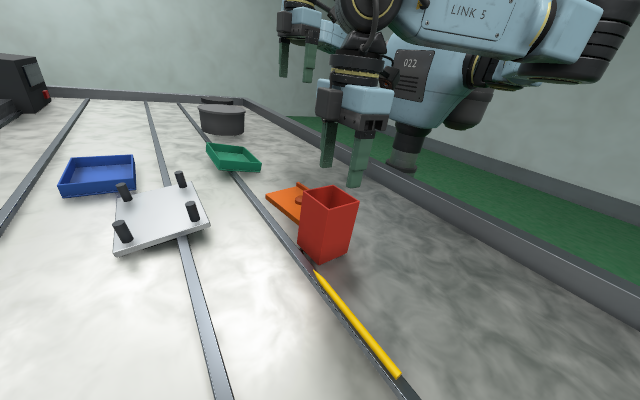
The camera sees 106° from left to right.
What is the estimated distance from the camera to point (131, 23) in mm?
3754

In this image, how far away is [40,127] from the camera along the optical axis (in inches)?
31.74

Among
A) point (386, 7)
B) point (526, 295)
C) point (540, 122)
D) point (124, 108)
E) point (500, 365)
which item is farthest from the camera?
point (540, 122)

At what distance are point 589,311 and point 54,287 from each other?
802 millimetres

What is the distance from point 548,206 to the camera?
295.7 cm

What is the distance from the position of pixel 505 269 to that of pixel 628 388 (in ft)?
0.654

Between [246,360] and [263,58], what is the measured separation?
18.995 feet

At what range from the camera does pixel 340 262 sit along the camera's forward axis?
425 mm

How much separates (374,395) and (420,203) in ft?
1.643

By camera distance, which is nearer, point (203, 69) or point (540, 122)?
point (540, 122)

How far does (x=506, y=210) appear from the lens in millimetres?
2685

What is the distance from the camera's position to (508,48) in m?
0.283

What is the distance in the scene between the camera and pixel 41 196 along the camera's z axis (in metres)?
0.477

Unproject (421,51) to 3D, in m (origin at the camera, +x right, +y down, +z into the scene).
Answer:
(0.293, -0.429, 0.695)

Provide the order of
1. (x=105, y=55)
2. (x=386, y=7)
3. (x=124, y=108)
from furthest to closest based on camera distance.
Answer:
(x=105, y=55)
(x=124, y=108)
(x=386, y=7)

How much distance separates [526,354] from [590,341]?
0.124m

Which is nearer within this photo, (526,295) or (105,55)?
(526,295)

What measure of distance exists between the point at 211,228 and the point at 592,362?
60.9 centimetres

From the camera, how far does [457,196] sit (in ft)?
9.355

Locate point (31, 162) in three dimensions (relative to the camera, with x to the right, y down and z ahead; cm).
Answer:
(-70.8, -9.2, 59.1)

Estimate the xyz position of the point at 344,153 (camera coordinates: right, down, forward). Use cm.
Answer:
(9.0, -17.1, 88.6)

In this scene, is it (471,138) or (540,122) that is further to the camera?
(471,138)

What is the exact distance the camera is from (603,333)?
0.365 meters
